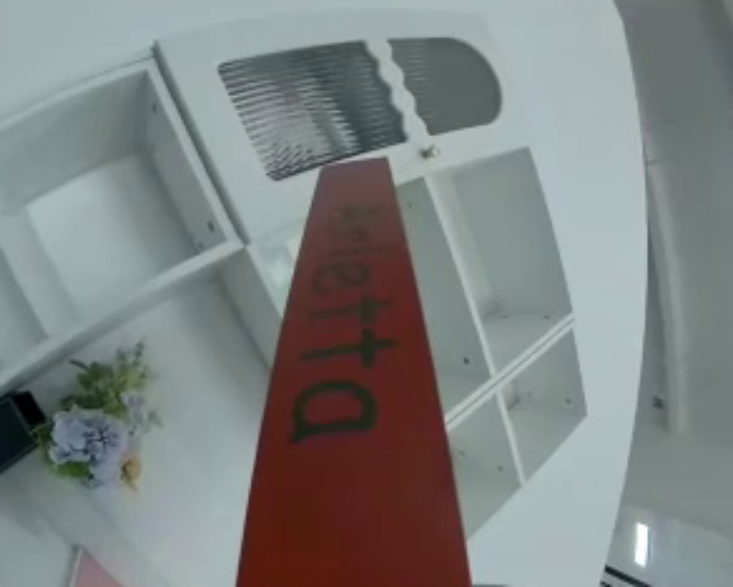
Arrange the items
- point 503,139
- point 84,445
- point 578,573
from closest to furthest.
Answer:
point 84,445, point 503,139, point 578,573

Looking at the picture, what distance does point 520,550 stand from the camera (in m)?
1.079

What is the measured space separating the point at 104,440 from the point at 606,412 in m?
1.806

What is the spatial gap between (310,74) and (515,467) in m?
0.819

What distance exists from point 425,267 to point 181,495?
0.635 m

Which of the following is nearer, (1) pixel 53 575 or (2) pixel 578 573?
(1) pixel 53 575

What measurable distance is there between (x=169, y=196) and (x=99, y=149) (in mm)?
142

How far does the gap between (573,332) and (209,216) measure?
2.628 ft

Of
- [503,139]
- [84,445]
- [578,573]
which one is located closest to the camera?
[84,445]

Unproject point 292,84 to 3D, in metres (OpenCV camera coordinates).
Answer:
(-0.102, -0.299, 0.531)

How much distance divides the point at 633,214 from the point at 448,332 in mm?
1611

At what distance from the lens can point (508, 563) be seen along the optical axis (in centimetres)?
104.0

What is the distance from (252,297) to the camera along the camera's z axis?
0.571 m

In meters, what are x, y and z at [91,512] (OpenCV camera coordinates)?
(-0.493, 0.351, 0.501)

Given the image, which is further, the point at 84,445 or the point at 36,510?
the point at 36,510

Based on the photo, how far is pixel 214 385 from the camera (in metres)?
0.667

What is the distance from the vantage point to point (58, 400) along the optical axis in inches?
19.12

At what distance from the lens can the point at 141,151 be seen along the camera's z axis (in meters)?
0.634

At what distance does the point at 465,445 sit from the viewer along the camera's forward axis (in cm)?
84.9

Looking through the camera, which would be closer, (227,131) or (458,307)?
(227,131)

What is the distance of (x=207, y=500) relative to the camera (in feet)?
2.043

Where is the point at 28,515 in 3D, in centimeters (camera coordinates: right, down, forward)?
(-58.1, 32.7, 43.6)

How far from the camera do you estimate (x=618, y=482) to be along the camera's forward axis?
155.7 centimetres
